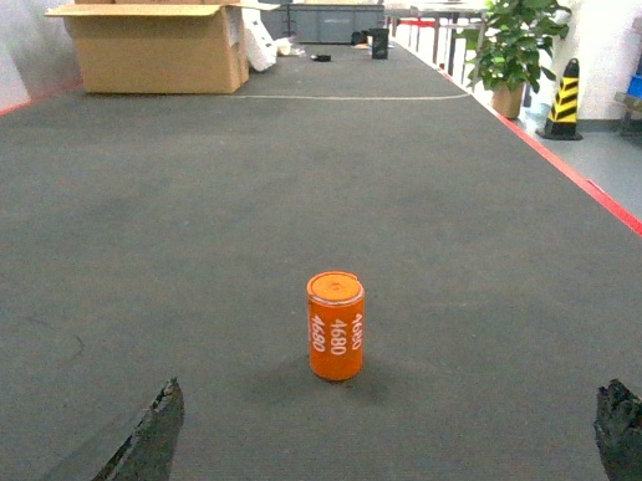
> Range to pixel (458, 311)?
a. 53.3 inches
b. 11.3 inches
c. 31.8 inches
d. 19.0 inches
d
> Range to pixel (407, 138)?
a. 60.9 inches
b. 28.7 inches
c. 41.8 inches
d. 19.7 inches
c
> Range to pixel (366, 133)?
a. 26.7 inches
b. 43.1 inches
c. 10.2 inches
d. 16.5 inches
b
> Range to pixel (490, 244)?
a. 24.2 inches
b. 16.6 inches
a
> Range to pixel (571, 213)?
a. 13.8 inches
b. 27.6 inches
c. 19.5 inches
b
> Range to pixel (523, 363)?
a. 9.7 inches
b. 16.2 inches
b
